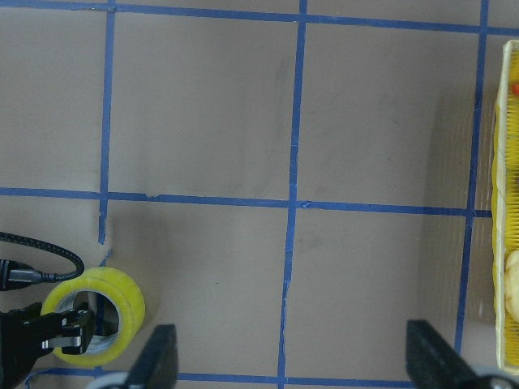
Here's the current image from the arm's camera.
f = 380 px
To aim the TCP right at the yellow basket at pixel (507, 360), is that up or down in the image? down
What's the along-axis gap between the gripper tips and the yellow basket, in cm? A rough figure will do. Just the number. 27
